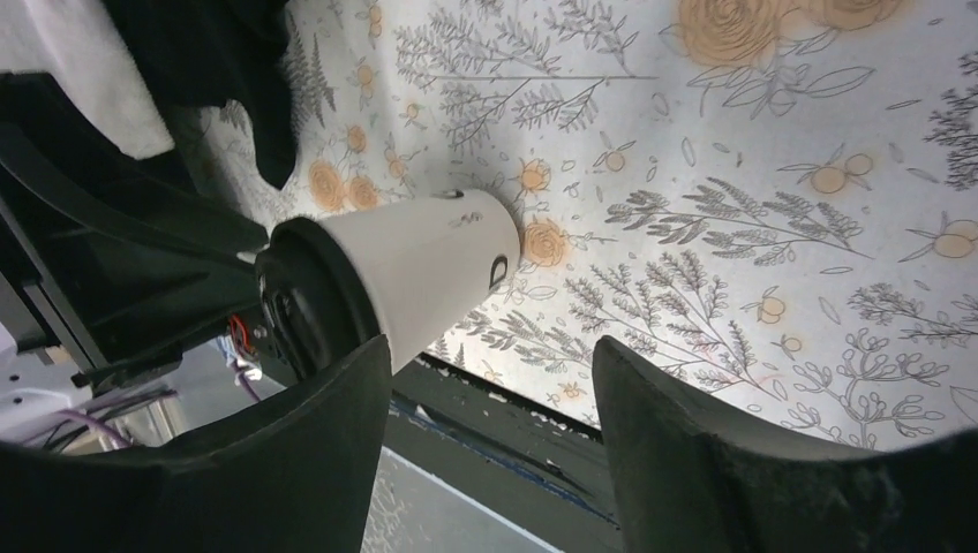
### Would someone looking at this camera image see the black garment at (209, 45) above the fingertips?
Yes.

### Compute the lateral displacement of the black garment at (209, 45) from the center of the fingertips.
Left: 7.9 in.

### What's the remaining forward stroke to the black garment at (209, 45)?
10.6 in.

